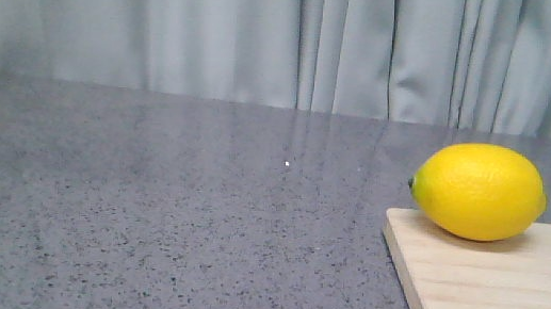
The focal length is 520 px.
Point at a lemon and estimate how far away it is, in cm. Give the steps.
Pixel: (479, 190)
Endpoints: (410, 192), (545, 192)
Apparent size = 545 − 410 = 135 px
True size ≈ 8.5 cm
Distance = focal length × true size / apparent size = 520 × 8.5 / 135 = 32.7 cm
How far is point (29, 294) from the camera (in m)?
0.282
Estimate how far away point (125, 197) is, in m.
0.399
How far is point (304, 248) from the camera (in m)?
0.365
